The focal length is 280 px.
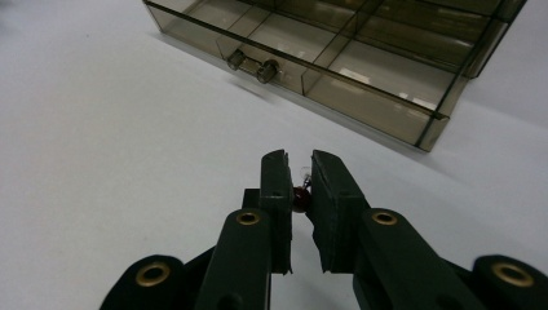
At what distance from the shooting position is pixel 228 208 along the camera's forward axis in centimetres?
14.8

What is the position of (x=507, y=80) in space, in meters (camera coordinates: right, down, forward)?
(0.139, -0.044, 0.165)

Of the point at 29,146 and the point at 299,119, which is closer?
the point at 299,119

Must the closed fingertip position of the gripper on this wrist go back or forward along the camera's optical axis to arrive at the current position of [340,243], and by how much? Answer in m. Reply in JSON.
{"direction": "back", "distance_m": 0.038}

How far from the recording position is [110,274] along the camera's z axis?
0.456ft

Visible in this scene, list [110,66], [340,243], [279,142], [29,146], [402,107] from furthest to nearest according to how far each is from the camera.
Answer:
[110,66] → [29,146] → [279,142] → [402,107] → [340,243]

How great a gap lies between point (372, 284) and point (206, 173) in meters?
0.116

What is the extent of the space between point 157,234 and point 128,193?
3.4 centimetres

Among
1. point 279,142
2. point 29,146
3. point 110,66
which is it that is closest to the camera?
point 279,142

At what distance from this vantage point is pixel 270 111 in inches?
7.02

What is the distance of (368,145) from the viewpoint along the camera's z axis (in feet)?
0.511

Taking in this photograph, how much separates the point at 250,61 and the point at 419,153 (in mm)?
114

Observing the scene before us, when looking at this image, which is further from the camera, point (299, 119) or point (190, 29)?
point (190, 29)

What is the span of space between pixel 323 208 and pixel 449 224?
0.084 meters

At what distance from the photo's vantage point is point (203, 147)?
6.72 inches

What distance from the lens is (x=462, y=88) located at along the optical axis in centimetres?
16.4

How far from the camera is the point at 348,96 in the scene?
151 millimetres

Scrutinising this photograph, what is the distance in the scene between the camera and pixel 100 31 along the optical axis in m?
0.259

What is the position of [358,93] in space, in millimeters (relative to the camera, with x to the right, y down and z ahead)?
(44, -31, 144)

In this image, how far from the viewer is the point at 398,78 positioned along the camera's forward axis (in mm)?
177

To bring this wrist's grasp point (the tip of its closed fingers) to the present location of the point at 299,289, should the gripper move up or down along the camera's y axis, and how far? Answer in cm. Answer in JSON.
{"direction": "down", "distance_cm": 5.3}

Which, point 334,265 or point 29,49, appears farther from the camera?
point 29,49

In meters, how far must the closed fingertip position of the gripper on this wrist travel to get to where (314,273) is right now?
0.050

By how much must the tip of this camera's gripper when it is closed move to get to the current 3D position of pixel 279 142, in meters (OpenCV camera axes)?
(-0.005, -0.014, 0.053)

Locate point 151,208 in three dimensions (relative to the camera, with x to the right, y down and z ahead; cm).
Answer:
(-6.7, 3.0, 15.5)

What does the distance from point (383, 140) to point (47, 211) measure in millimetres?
198
